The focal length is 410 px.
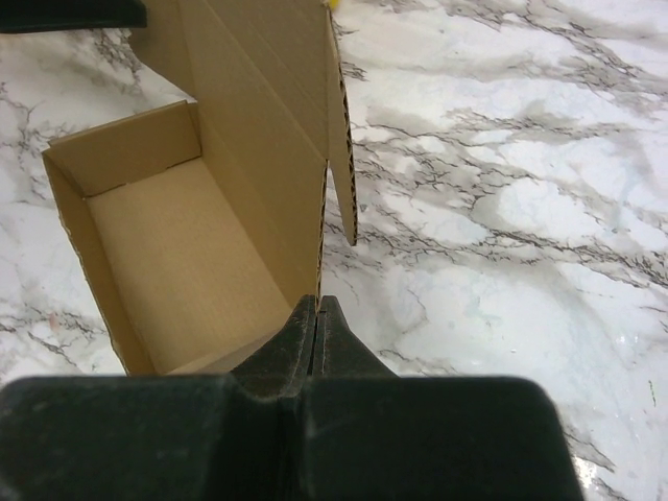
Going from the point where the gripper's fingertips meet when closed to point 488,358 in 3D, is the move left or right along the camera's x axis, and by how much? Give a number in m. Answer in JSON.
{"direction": "right", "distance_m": 0.096}

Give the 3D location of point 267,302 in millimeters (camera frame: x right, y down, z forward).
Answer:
(-43, 31, 256)

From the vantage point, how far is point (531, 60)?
323 mm

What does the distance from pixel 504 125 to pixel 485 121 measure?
0.01m

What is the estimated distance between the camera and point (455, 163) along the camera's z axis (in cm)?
29.5

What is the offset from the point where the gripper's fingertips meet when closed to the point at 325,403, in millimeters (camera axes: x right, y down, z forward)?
(5, -7, -115)

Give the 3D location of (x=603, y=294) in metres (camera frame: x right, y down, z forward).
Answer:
(0.164, 0.026, 0.249)

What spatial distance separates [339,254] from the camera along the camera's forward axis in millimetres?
278

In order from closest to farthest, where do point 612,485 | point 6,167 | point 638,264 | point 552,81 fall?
point 612,485, point 638,264, point 552,81, point 6,167

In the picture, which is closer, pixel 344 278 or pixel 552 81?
pixel 344 278

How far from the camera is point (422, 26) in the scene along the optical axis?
0.35 metres

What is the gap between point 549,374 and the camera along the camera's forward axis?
236mm

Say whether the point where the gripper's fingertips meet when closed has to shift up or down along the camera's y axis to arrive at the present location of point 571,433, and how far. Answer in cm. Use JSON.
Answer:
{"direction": "down", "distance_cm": 8.0}

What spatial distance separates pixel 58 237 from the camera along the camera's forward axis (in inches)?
12.15

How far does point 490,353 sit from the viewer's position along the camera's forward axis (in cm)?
24.3

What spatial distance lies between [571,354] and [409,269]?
107 mm

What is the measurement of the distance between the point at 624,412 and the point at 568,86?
23.3 centimetres

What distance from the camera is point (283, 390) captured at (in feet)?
0.23

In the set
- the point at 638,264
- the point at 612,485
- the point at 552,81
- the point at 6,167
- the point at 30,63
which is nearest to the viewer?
the point at 612,485

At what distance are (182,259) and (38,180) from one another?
0.17 m

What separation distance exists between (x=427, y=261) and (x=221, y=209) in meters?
0.15

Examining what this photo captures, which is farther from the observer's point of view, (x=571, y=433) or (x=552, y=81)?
(x=552, y=81)

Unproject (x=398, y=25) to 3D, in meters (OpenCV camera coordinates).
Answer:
(0.053, -0.197, 0.353)

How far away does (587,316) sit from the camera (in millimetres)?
245

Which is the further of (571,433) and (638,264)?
(638,264)

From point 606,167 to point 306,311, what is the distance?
0.26m

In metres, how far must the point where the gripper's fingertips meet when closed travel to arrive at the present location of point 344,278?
0.12
